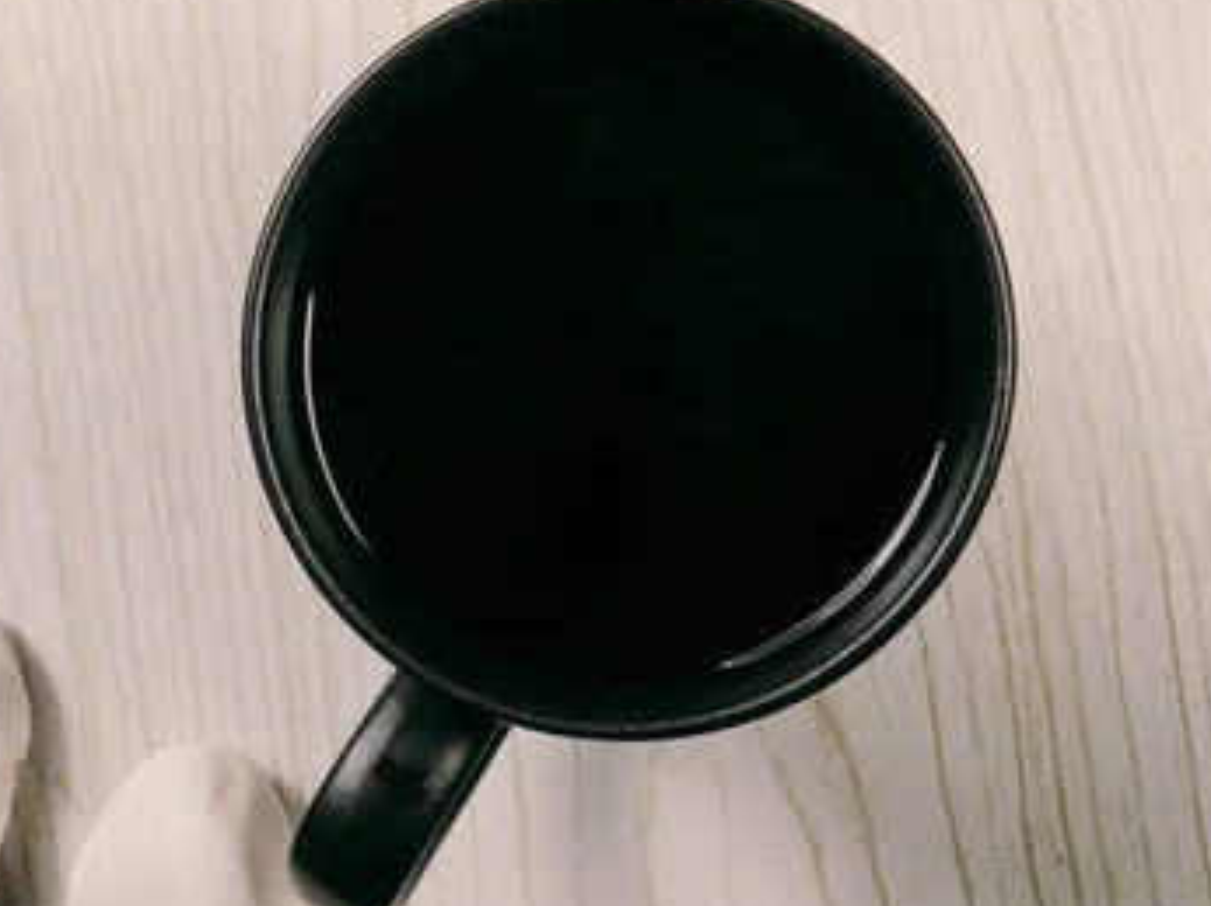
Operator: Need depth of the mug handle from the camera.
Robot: 15.6 inches or so.
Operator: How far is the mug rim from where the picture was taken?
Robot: About 16.5 inches from the camera.
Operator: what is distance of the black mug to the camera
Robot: Maybe 16.6 inches.
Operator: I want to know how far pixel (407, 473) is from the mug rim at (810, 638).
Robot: Roughly 2.0 inches in a straight line.
